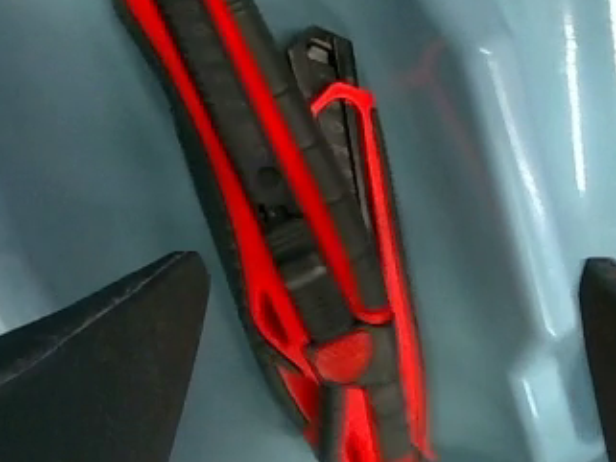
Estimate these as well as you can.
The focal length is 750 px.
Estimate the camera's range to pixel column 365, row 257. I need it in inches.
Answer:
Depth: 8.1 inches.
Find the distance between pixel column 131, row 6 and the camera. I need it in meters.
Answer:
Looks like 0.190 meters.
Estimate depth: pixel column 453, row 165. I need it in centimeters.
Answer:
It's about 20.3 centimeters away.
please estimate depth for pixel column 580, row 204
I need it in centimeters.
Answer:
That's 27.8 centimeters.
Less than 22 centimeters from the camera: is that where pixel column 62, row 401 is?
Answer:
Yes
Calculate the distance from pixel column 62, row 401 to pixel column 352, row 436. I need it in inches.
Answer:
Around 5.9 inches.
